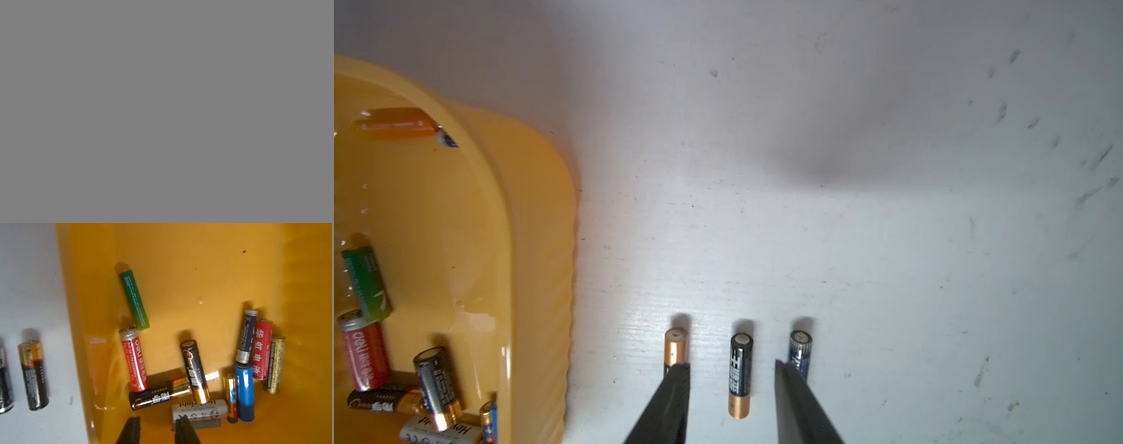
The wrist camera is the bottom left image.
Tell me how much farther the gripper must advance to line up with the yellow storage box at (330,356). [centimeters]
4.3 centimeters in the pointing direction.
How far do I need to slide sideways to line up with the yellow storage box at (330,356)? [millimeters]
Probably 119 millimeters right.
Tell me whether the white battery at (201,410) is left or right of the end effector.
Right for the white battery at (201,410).
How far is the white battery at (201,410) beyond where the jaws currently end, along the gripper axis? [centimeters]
4.6 centimeters from the fingertips.
